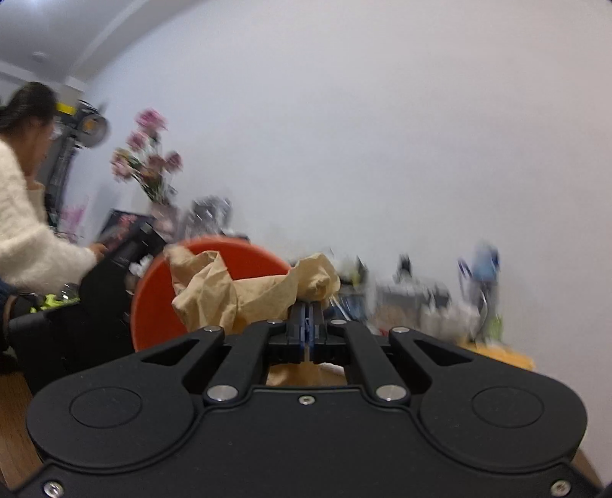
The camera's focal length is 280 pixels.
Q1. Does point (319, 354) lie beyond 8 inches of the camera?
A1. no

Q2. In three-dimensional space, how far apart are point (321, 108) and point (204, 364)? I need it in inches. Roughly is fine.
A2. about 35 inches

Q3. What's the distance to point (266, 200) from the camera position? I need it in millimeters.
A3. about 910 millimeters

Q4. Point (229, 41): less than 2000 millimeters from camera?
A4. yes

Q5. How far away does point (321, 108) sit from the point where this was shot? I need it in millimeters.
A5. about 828 millimeters

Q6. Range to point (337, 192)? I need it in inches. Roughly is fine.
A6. about 31 inches

